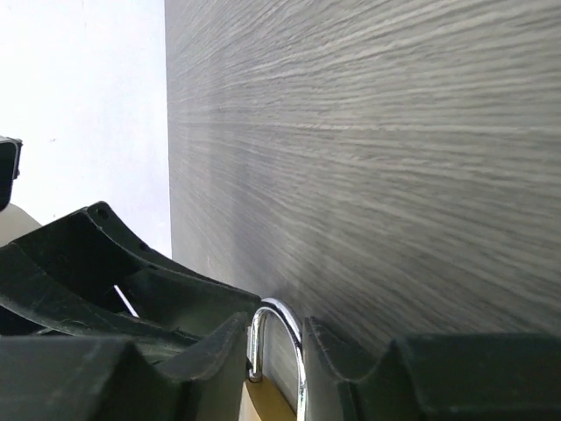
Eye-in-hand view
Depth comparison between the spot at (347, 363) and the spot at (327, 72): which is farther?
the spot at (327, 72)
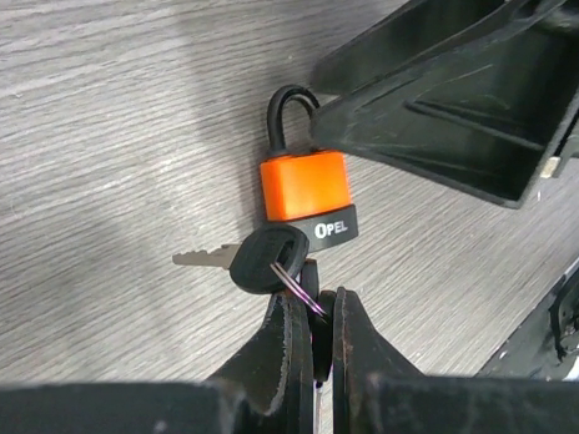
Depth comparison between the spot at (280, 324) and the spot at (282, 359): which is farther?
the spot at (280, 324)
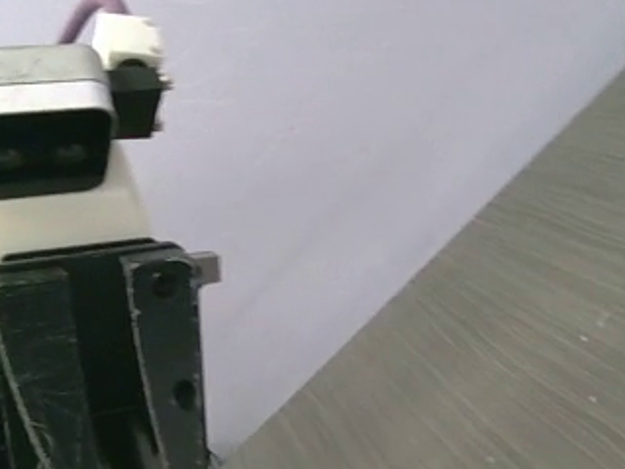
Depth comparison between the spot at (586, 444) and the spot at (480, 169): which is farther?
the spot at (480, 169)
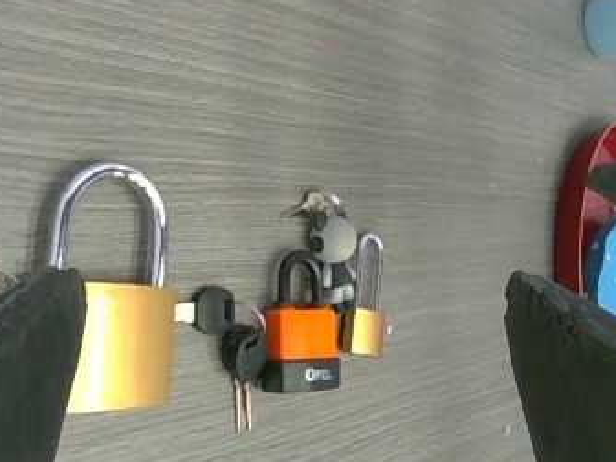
Depth comparison between the spot at (517, 461) and the spot at (63, 167): which is farther?
the spot at (517, 461)
